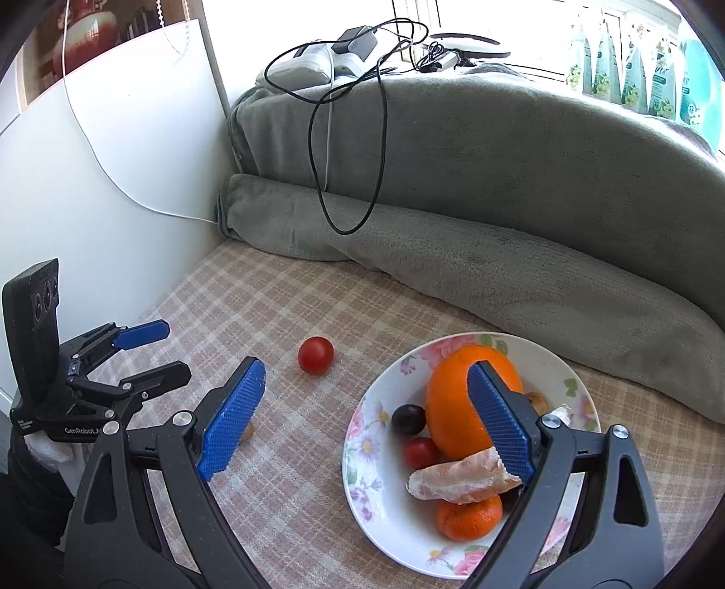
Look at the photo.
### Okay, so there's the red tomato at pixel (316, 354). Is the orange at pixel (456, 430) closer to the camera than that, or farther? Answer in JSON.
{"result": "closer"}

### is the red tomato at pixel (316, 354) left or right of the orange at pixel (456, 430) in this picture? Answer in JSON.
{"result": "left"}

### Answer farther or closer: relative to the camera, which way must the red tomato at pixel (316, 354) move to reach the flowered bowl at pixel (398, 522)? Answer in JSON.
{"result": "closer"}

